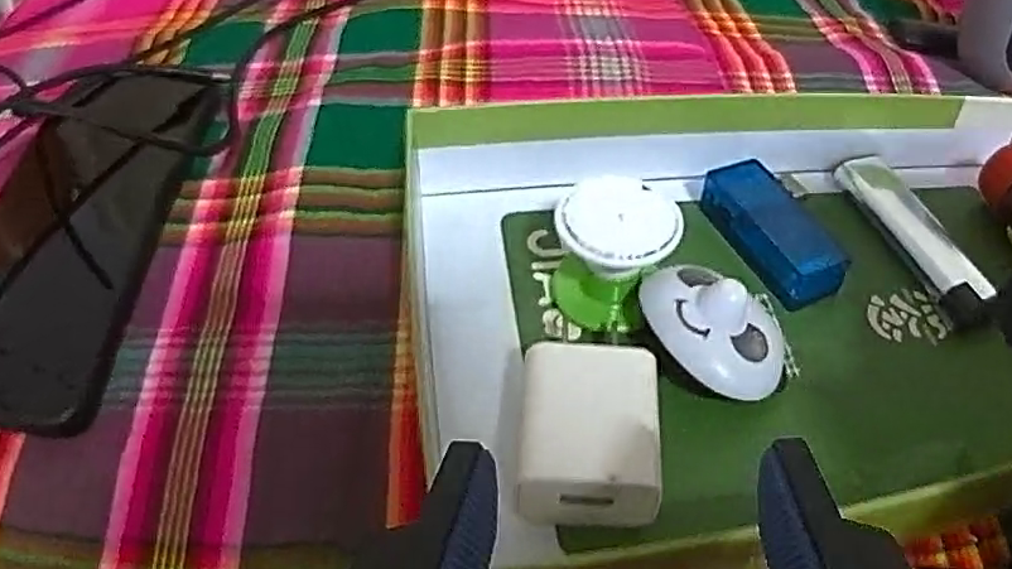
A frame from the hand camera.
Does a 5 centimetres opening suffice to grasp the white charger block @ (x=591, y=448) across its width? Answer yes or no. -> Yes.
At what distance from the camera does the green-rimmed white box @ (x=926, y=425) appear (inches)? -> 8.1 inches.
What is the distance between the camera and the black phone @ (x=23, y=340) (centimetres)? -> 17.9 centimetres.
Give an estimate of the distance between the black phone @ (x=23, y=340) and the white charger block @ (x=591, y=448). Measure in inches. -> 6.7 inches.
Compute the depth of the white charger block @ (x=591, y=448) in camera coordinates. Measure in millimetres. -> 167 millimetres.
